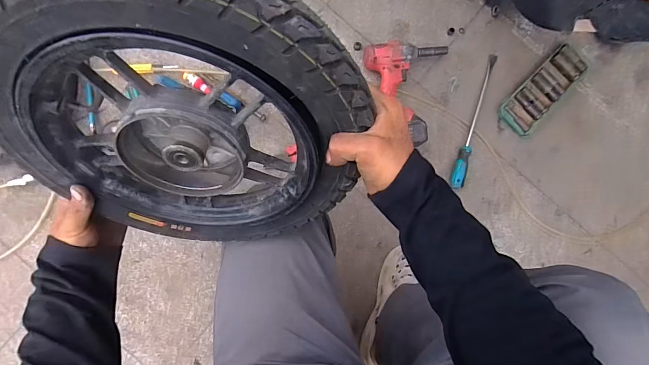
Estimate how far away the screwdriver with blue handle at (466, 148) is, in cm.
87.4
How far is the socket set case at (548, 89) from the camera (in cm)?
89.4
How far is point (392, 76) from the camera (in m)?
0.81
